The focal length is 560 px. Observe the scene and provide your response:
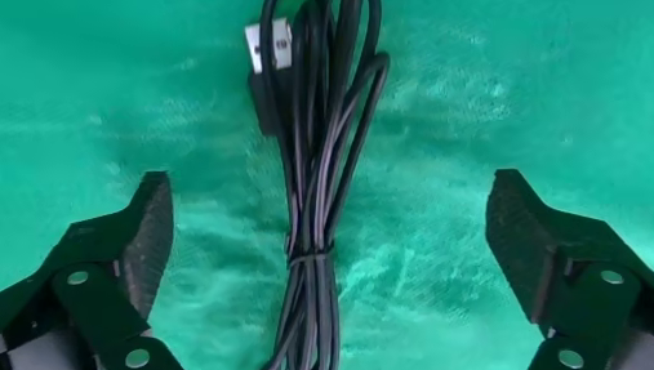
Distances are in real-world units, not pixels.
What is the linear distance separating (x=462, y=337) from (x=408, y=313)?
0.023 m

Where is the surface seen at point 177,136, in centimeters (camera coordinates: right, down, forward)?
(-4.0, -1.3, 14.9)

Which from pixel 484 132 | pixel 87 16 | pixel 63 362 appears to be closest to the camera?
pixel 63 362

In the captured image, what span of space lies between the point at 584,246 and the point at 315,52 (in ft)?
0.248

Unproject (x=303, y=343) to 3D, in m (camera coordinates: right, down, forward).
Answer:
(-0.007, 0.048, 0.172)

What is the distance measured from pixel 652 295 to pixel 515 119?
0.068 m

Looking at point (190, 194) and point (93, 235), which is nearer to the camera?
point (93, 235)

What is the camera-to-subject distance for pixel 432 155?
16.4cm

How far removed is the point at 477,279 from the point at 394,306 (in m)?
0.028

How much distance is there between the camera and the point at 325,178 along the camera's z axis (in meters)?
0.151

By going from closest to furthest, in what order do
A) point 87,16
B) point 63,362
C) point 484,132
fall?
point 63,362 → point 87,16 → point 484,132

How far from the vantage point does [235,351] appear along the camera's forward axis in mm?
181

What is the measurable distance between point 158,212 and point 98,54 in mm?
43

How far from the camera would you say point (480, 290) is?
0.610 feet

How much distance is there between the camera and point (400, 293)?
7.14 inches

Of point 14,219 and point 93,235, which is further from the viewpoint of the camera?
point 14,219

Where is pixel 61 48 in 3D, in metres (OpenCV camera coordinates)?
(-0.066, -0.034, 0.136)

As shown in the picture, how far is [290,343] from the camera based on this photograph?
173 mm

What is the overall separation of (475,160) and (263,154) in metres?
0.062

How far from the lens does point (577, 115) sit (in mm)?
166

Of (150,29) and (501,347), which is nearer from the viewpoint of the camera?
(150,29)

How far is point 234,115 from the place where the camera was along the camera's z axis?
0.149 meters

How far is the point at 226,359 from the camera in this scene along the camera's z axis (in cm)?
18.2
